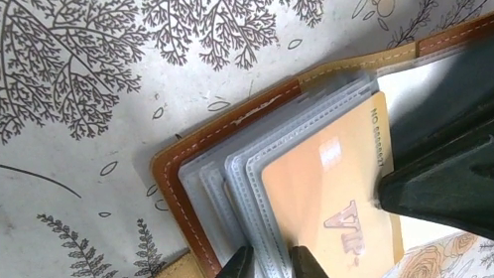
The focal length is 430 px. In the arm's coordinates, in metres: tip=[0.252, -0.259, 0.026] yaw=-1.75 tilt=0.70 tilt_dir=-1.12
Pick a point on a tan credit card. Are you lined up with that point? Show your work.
Tan credit card: at (320, 180)
Where the gripper would land if it went straight down: (274, 248)
Offset right in the image ≈ 0.016 m
Offset up in the image ≈ 0.023 m
Image right, in the arm's axes = (cos(yaw), sin(yaw)) = (cos(-1.75), sin(-1.75)) = (-0.178, -0.984)
Image up, in the arm's axes = (-sin(yaw), cos(yaw)) = (0.984, -0.178)
Move = offset right × image right + offset up × image up = 0.016 × (-0.178, -0.984) + 0.023 × (0.984, -0.178) = (0.020, -0.020) m
New position = tip + move = (0.252, -0.259) + (0.020, -0.020) = (0.272, -0.279) m
Length of the move = √(0.020² + (-0.020)²) = 0.028 m
Lined up (within 0.02 m)? 0.028 ≥ 0.02, so no
